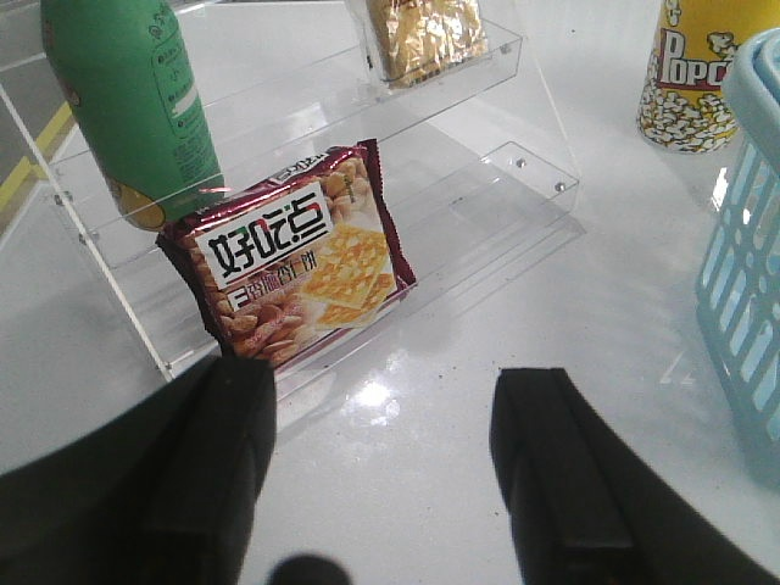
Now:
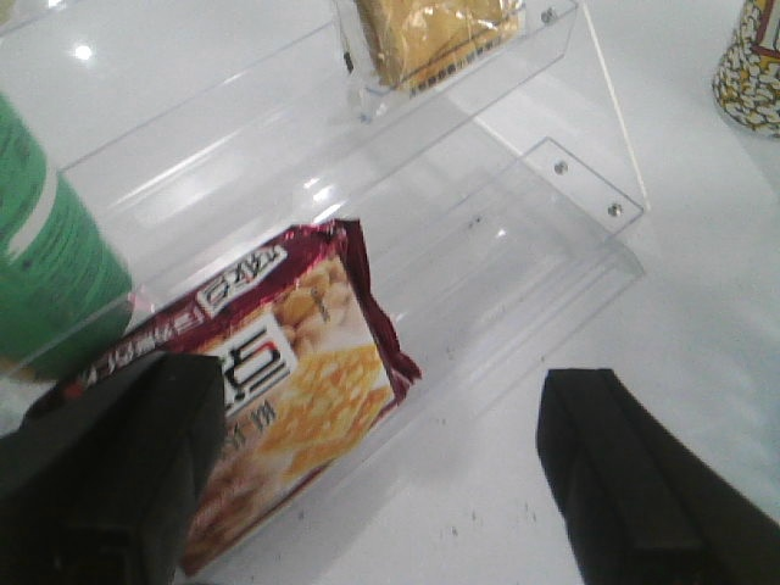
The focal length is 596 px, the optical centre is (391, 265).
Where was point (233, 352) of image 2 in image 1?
[293, 202]
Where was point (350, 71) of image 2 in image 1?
[370, 69]
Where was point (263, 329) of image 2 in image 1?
[313, 193]
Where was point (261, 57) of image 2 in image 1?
[300, 104]
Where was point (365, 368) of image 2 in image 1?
[376, 252]
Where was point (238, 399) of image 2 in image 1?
[294, 239]
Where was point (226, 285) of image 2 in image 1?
[289, 171]
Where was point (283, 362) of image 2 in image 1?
[324, 222]
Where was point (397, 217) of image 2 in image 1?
[401, 198]
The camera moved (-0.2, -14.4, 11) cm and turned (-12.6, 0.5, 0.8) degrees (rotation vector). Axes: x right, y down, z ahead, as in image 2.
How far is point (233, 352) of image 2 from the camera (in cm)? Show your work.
Match in image 1: (293, 202)
Lens distortion: small
With the camera's turn undone = (293, 202) rotated by (12.6, -0.5, -0.8) degrees = (281, 65)
Parallax in y = 65 - 352 = -287 px
Pixels from centre = 65 - 265 = -200 px
Depth = (focal length * move down - pixels from centre * move ahead) / parallax = (596 * (-14.4) - (-200) * 11) / (-287) = (-8582.4 - (-2200)) / (-287) = -6382.4 / (-287) = 22.2 cm
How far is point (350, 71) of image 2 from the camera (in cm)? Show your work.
Match in image 1: (370, 69)
Lens distortion: small
With the camera's turn undone = (370, 69) rotated by (12.6, -0.5, -0.8) degrees = (358, -90)
Parallax in y = -90 - 71 = -161 px
Pixels from centre = -90 - 265 = -355 px
Depth = (focal length * move down - pixels from centre * move ahead) / parallax = (596 * (-14.4) - (-355) * 11) / (-161) = (-8582.4 - (-3905)) / (-161) = -4677.4 / (-161) = 29.1 cm
